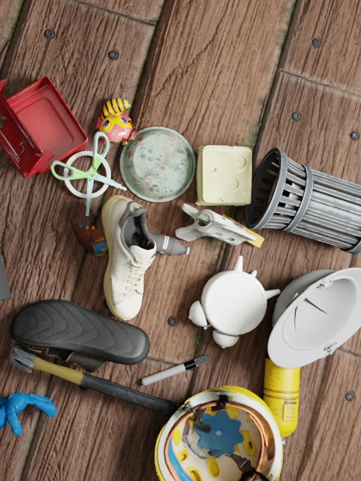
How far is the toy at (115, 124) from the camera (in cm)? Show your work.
Edges: (115, 98), (115, 142)
True size parallel to the image plane ≈ 8.9 cm
Size in pixels = 142 − 98 = 44 px
Focal length ≈ 610 px
Distance = focal length × true size ÷ size in pixels = 610 × 8.9 ÷ 44 = 123.4 cm
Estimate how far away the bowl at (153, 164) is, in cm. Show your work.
Edges: (119, 164), (195, 164)
True size parallel to the image plane ≈ 15.3 cm
Size in pixels = 195 − 119 = 76 px
Distance = focal length × true size ÷ size in pixels = 610 × 15.3 ÷ 76 = 122.8 cm
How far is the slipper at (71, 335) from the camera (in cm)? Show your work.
Edges: (16, 314), (146, 356)
True size parallel to the image plane ≈ 26.2 cm
Size in pixels = √((146 − 16)² + (356 − 314)²) = 137 px
Distance = focal length × true size ÷ size in pixels = 610 × 26.2 ÷ 137 = 116.7 cm
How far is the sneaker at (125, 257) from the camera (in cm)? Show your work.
Edges: (125, 197), (129, 320)
True size parallel to the image plane ≈ 23.2 cm
Size in pixels = √((129 − 125)² + (320 − 197)²) = 123 px
Distance = focal length × true size ÷ size in pixels = 610 × 23.2 ÷ 123 = 115.1 cm
